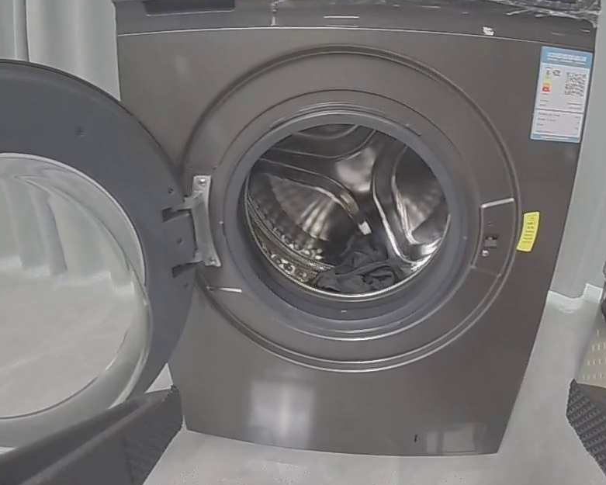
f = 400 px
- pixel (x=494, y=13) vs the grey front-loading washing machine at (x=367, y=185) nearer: pixel (x=494, y=13)
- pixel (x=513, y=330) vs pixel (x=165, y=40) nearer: pixel (x=165, y=40)
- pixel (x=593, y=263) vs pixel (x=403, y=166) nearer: pixel (x=403, y=166)
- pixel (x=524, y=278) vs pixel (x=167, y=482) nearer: pixel (x=524, y=278)
